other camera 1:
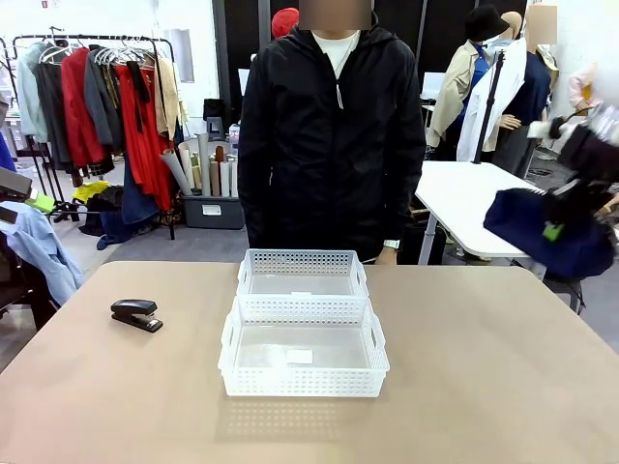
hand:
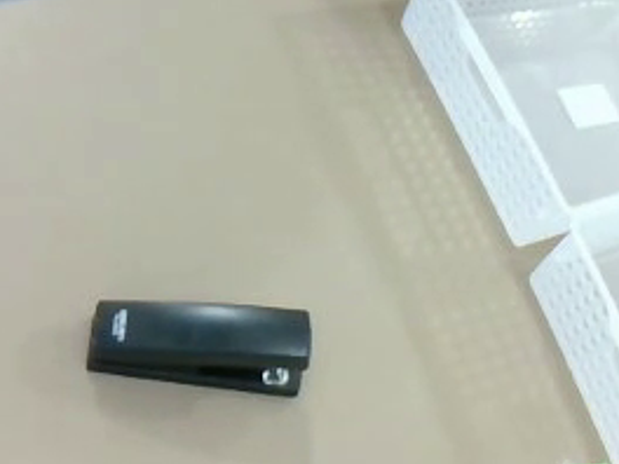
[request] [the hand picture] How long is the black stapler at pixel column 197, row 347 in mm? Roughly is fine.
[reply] 113
